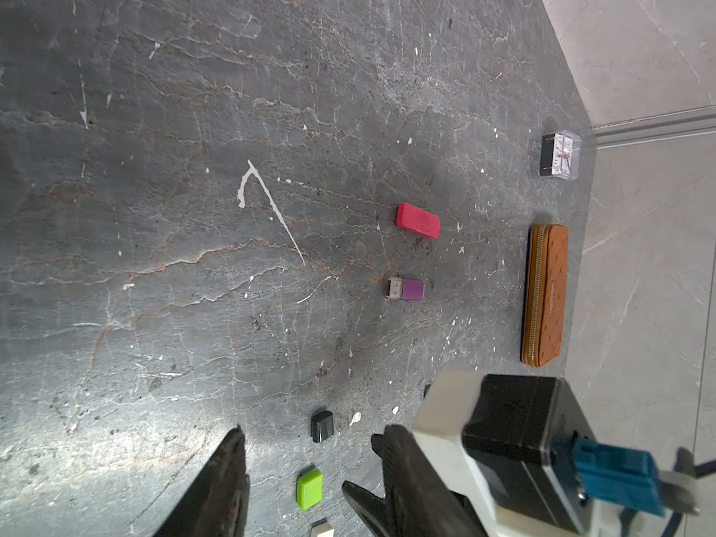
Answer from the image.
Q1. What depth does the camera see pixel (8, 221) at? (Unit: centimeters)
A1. It's about 10.6 centimetres away.

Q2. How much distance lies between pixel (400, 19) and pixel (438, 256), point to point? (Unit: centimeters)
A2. It's about 18.9 centimetres.

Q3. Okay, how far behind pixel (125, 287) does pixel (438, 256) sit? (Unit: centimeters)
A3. by 19.4 centimetres

